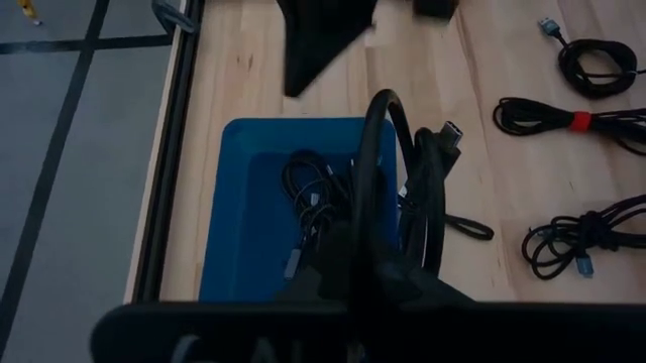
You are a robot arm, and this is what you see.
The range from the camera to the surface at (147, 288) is 363 mm.
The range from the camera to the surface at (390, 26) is 480 mm.
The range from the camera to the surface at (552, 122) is 396 mm.
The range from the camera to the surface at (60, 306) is 1244 mm.
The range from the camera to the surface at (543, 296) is 340 mm.
